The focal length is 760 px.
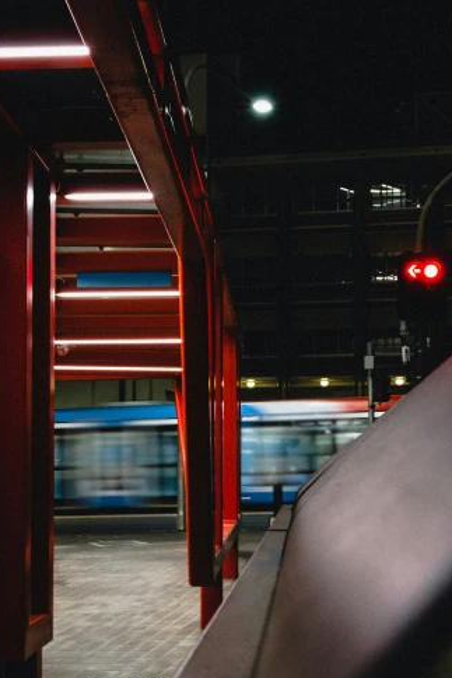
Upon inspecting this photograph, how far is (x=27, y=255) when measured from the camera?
529 centimetres

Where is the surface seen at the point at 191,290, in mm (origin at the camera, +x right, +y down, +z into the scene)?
(-264, -354, 5715)

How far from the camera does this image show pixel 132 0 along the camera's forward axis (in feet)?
9.23

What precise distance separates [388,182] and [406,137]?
5879 mm

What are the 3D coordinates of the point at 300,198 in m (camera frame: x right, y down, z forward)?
(3.78, -7.19, 40.57)

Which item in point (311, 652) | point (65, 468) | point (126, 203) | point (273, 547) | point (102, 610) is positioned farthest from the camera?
point (65, 468)

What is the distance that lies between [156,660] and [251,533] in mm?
12141

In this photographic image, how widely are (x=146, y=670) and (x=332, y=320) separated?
32.8 meters

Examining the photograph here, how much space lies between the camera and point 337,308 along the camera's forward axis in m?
38.3

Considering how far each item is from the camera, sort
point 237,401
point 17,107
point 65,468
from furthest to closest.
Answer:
point 65,468
point 237,401
point 17,107

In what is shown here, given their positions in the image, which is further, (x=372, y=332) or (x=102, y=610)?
(x=372, y=332)

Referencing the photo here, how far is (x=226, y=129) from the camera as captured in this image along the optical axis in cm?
3767

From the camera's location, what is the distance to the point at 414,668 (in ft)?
3.03

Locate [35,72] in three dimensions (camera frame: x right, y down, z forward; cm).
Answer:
(-125, -173, 507)

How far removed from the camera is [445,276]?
10.2 m

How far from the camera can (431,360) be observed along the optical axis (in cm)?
1281

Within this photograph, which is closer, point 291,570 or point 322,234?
point 291,570

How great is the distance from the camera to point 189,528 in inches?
223

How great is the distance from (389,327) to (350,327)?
1909 mm

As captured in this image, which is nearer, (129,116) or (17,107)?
(129,116)

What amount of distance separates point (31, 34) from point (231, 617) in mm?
3162

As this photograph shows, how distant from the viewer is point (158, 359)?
12.2 meters

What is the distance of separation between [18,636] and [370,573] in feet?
13.8
